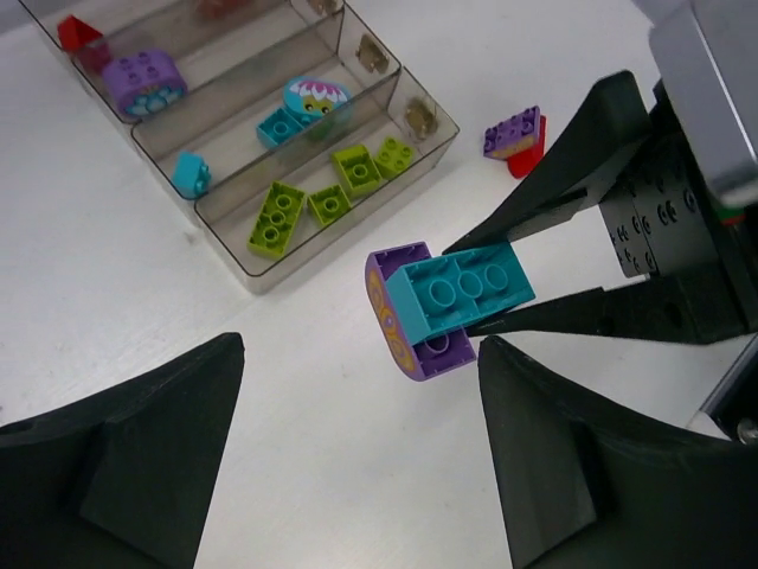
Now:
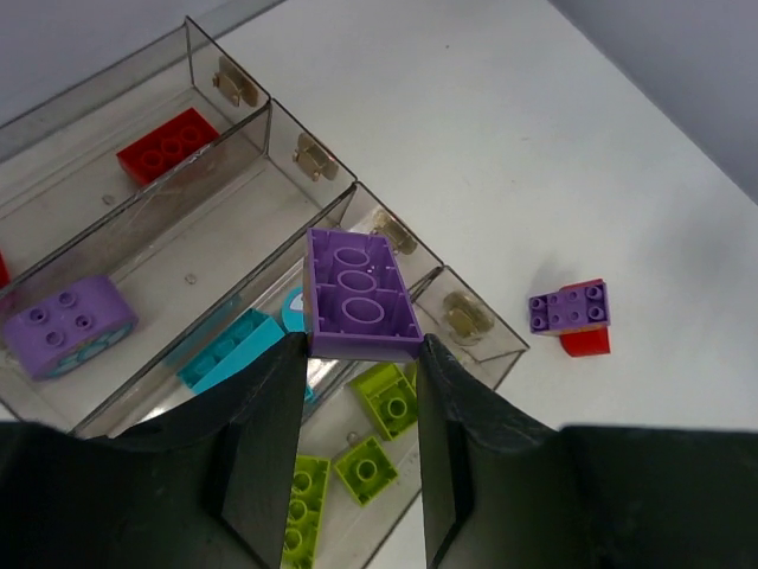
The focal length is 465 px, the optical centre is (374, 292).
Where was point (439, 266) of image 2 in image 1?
[399, 67]
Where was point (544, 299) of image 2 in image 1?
[495, 127]
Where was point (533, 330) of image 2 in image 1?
[485, 152]
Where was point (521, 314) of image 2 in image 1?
[478, 141]
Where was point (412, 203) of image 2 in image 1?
[399, 50]
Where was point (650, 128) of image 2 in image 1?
[626, 20]
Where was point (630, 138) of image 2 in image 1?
[604, 25]
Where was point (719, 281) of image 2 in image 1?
hidden
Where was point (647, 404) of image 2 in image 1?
[576, 224]
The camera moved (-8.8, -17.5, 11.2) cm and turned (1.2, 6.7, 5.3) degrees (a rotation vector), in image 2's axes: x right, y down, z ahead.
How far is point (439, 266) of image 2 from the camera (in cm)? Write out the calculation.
Match in image 1: (399, 67)
Lens distortion: small
With the camera's turn undone = (399, 67) rotated by (-1.2, -6.7, -5.3) degrees = (324, 79)
Shift in y = 79 − 266 = -187 px
Pixels from centre = 79 − 292 = -213 px
Depth = (focal length × move down − pixels from centre × move ahead) ÷ shift = (465 × (-17.5) − (-213) × 11.2) ÷ (-187) = (-8137.5 − (-2385.6)) ÷ (-187) = -5751.9 ÷ (-187) = 30.8 cm
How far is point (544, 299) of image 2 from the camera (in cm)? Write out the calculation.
Match in image 1: (495, 127)
Lens distortion: small
With the camera's turn undone = (495, 127) rotated by (-1.2, -6.7, -5.3) degrees = (423, 134)
Shift in y = 134 − 299 = -165 px
Pixels from centre = 134 − 292 = -158 px
Depth = (focal length × move down − pixels from centre × move ahead) ÷ shift = (465 × (-17.5) − (-158) × 11.2) ÷ (-165) = (-8137.5 − (-1769.6)) ÷ (-165) = -6367.9 ÷ (-165) = 38.6 cm
